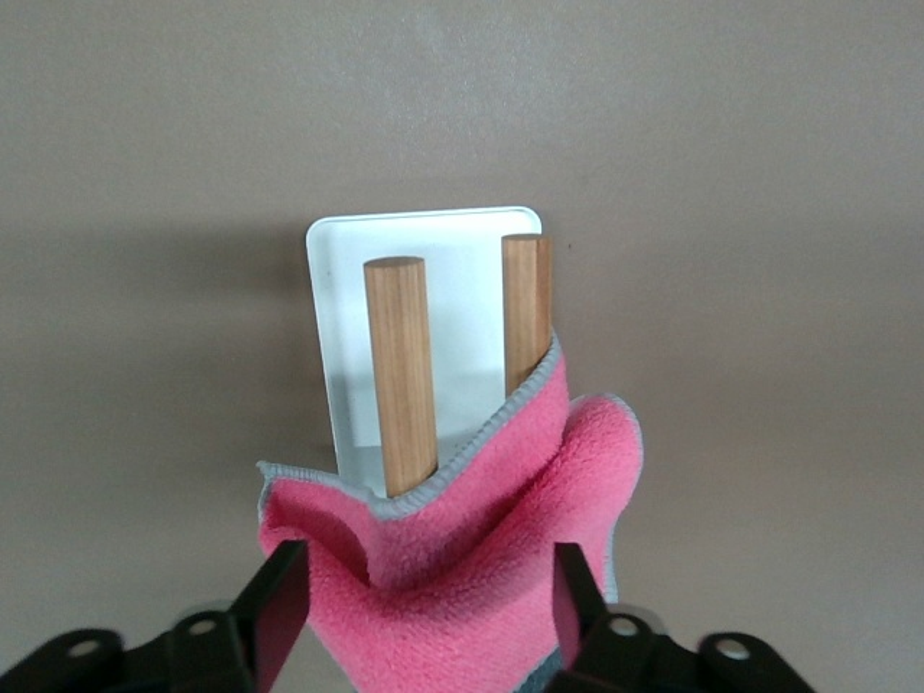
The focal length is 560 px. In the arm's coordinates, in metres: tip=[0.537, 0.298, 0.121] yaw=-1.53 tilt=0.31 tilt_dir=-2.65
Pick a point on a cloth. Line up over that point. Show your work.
Cloth: at (430, 578)
Where the gripper would land: (431, 564)
Error right in the image ≈ -0.001 m
Error up in the image ≈ 0.004 m
Image right, in the arm's axes = (cos(yaw), sin(yaw)) = (cos(-1.53), sin(-1.53)) = (0.041, -0.999)
Image up, in the arm's axes = (-sin(yaw), cos(yaw)) = (0.999, 0.041)
Move = error right * image right + error up * image up = -0.001 * (0.041, -0.999) + 0.004 * (0.999, 0.041) = (0.004, 0.001) m
New position = tip + move = (0.537, 0.298) + (0.004, 0.001) = (0.541, 0.299) m
Distance to move = sqrt(0.004^2 + 0.001^2) = 0.004 m
Lined up to begin with (within 0.02 m)? 0.004 < 0.02, so yes
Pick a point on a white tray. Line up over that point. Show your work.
White tray: at (456, 241)
Where the gripper would land: (431, 564)
Error right in the image ≈ 0.025 m
Error up in the image ≈ 0.073 m
Image right, in the arm's axes = (cos(yaw), sin(yaw)) = (cos(-1.53), sin(-1.53)) = (0.041, -0.999)
Image up, in the arm's axes = (-sin(yaw), cos(yaw)) = (0.999, 0.041)
Move = error right * image right + error up * image up = 0.025 * (0.041, -0.999) + 0.073 * (0.999, 0.041) = (0.074, -0.022) m
New position = tip + move = (0.537, 0.298) + (0.074, -0.022) = (0.611, 0.276) m
Distance to move = sqrt(0.074^2 + (-0.022)^2) = 0.077 m
Lined up to begin with (within 0.02 m)? 0.077 >= 0.02, so no
